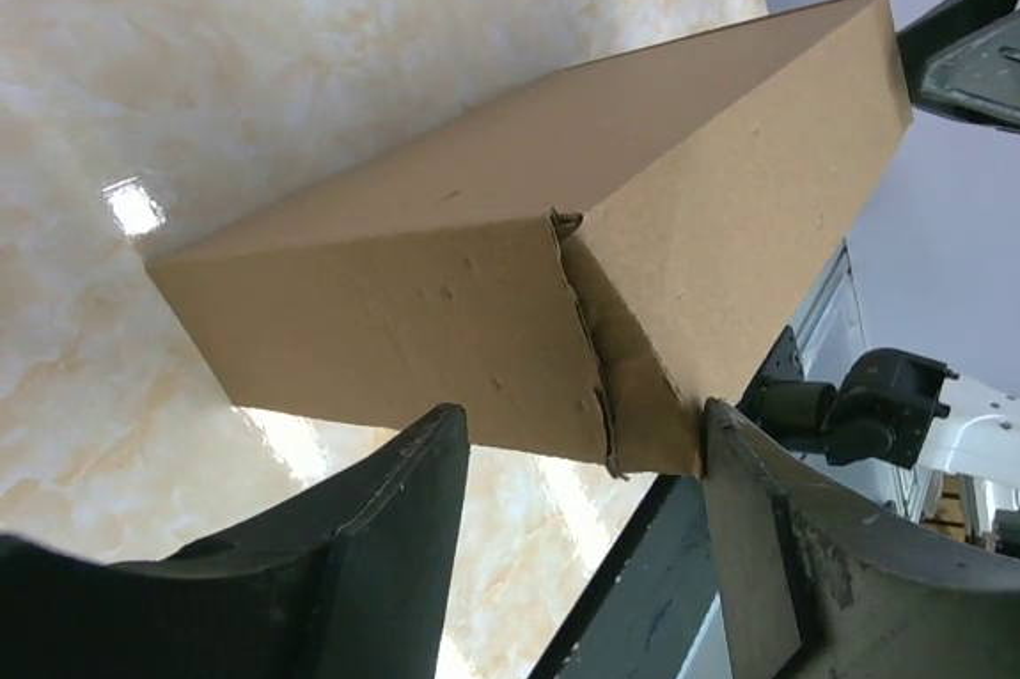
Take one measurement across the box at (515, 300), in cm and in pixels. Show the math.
Physical size ≈ 23.2 cm
Opposite edges: (219, 379), (857, 211)
Apparent size = √((857 - 219)² + (379 - 211)²) = 660 px
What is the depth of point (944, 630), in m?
0.049
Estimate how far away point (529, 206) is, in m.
0.134
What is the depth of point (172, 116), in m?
0.242
